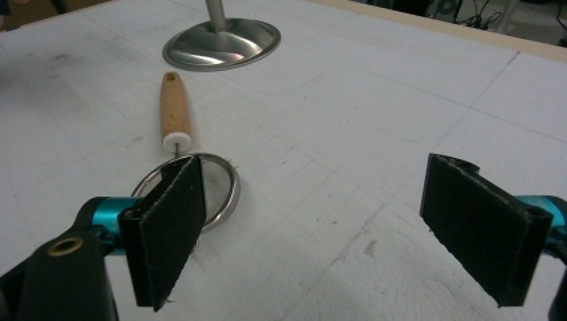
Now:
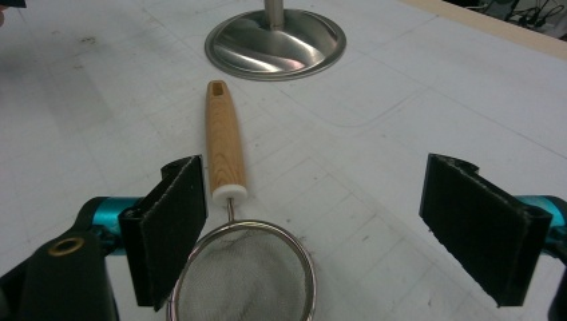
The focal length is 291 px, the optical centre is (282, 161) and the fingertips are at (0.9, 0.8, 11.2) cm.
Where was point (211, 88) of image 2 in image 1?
[165, 77]
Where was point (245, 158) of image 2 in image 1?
[192, 123]
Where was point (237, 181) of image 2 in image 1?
[182, 130]
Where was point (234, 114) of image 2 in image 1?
[185, 95]
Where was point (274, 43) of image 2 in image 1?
[220, 42]
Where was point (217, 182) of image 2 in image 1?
[165, 132]
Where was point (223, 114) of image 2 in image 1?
[174, 91]
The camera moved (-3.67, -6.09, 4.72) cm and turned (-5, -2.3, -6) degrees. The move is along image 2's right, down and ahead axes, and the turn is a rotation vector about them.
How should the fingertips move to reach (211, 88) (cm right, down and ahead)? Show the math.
Same point in image 1: (165, 77)
Lens distortion: small
Corrected for the turn = (165, 77) rotated by (5, 2.3, 6) degrees = (186, 39)
Shift in y = 39 - 88 = -49 px
Pixels from centre = 39 - 161 = -122 px
Depth = (focal length * move down - pixels from centre * move ahead) / shift = (291 * (-6.09) - (-122) * 4.72) / (-49) = (-1772.19 - (-575.84)) / (-49) = -1196.35 / (-49) = 24.4 cm
Right of the camera = (x - centre x) * depth / focal length = (211 - 282) * 24.4 / 291 = -6.0 cm
Down from the camera = (y - centre y) * depth / focal length = (88 - 161) * 24.4 / 291 = -6.1 cm
Offset = (right, down, depth) - fingertips = (-6.0, -6.1, 24.4) - (0.9, 0.8, 11.2) = (-6.9, -6.9, 13.2) cm
Between the fingers? no
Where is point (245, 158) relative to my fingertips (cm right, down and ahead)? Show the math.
Same point in image 1: (192, 123)
Lens distortion: small
Corrected for the turn = (192, 123) rotated by (5, 2.3, 6) degrees = (209, 89)
Shift in y = 89 - 158 = -69 px
Pixels from centre = 89 - 161 = -72 px
Depth = (focal length * move down - pixels from centre * move ahead) / shift = (291 * (-6.09) - (-72) * 4.72) / (-69) = (-1772.19 - (-339.84)) / (-69) = -1432.35 / (-69) = 20.8 cm
Right of the camera = (x - centre x) * depth / focal length = (245 - 282) * 20.8 / 291 = -2.6 cm
Down from the camera = (y - centre y) * depth / focal length = (158 - 161) * 20.8 / 291 = -0.2 cm
Offset = (right, down, depth) - fingertips = (-2.6, -0.2, 20.8) - (0.9, 0.8, 11.2) = (-3.5, -1.0, 9.6) cm
Between the fingers? no
